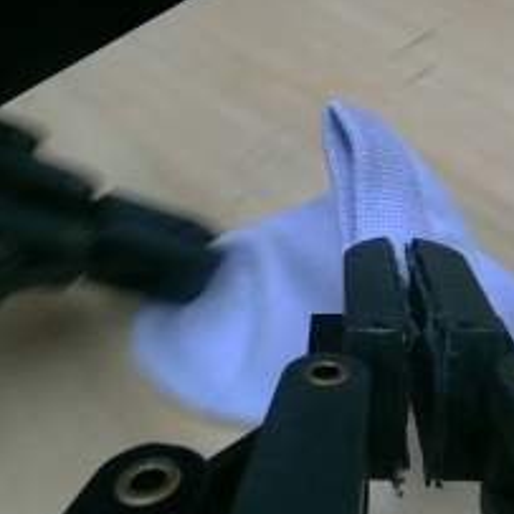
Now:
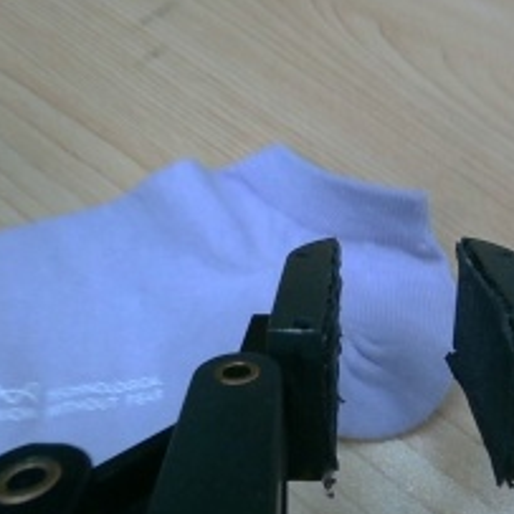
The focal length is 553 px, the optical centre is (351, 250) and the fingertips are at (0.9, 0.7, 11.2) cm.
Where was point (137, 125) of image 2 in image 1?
[412, 135]
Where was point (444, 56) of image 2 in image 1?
out of view
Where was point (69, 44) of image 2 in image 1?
[343, 67]
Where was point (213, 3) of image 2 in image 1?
[468, 34]
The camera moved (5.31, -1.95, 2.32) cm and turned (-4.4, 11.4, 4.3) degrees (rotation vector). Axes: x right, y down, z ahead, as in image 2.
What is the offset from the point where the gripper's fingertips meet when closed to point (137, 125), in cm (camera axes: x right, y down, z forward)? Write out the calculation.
Same point in image 1: (412, 135)
Lens distortion: small
Without the rotation = (412, 135) rotated by (4.4, -11.4, -4.3) degrees = (291, 90)
Parallax in x = 291 - 137 = 154 px
Pixels from centre = 291 - 351 = -60 px
Depth = (focal length · move right - pixels from centre · move ahead) / parallax = (553 · 5.31 - (-60) · 2.32) / 154 = (2936.43 - (-139.2)) / 154 = 3075.63 / 154 = 20.0 cm
Right of the camera = (x - centre x) · depth / focal length = (137 - 351) · 20.0 / 553 = -7.7 cm
Down from the camera = (y - centre y) · depth / focal length = (125 - 250) · 20.0 / 553 = -4.5 cm
Offset = (right, down, depth) - fingertips = (-7.7, -4.5, 20.0) - (0.9, 0.7, 11.2) = (-8.6, -5.2, 8.8) cm
Between the fingers? no
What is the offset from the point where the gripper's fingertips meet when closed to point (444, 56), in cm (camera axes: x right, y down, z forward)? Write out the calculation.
Same point in image 1: out of view, so can't triangulate
Depth ≈ 20.3 cm
Right of the camera = (x - centre x) · depth / focal length = (444 - 351) · 20.3 / 553 = 3.4 cm
Down from the camera = (y - centre y) · depth / focal length = (56 - 250) · 20.3 / 553 = -7.1 cm
Offset = (right, down, depth) - fingertips = (3.4, -7.1, 20.3) - (0.9, 0.7, 11.2) = (2.5, -7.8, 9.1) cm
Between the fingers? no
